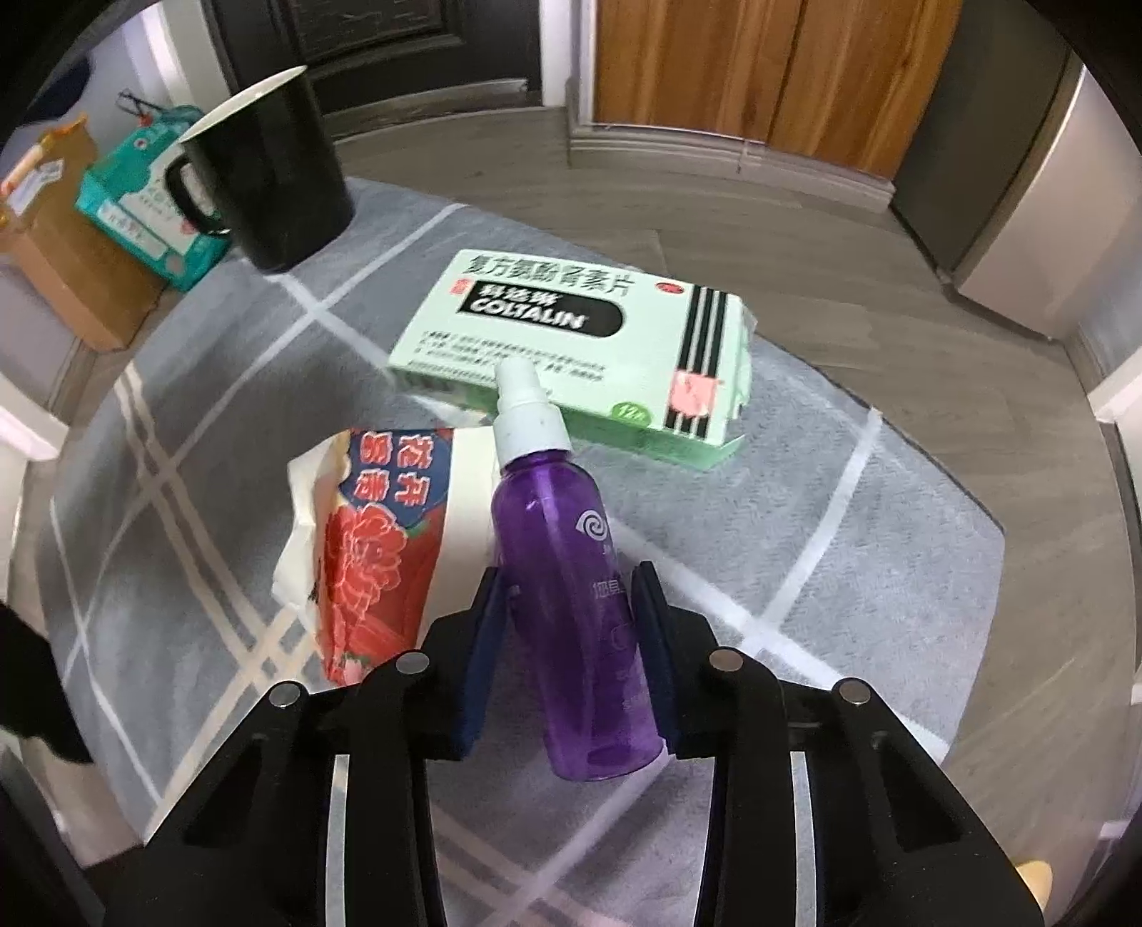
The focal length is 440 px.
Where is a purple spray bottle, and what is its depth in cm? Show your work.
Position in the image: (564, 528)
Endpoints: (503, 582), (616, 553)
Span in the image = √((616 - 503)² + (582 - 553)²) = 117 px
Real span ≈ 3.1 cm
Distance from the camera = focal length × real span / span in the image = 440 × 3.1 / 117 = 11.7 cm
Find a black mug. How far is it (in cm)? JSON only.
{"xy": [271, 172], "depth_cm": 14.7}
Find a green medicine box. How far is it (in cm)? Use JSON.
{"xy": [572, 343], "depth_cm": 15.3}
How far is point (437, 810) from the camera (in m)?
0.107
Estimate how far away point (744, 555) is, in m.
0.140
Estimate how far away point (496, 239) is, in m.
0.204
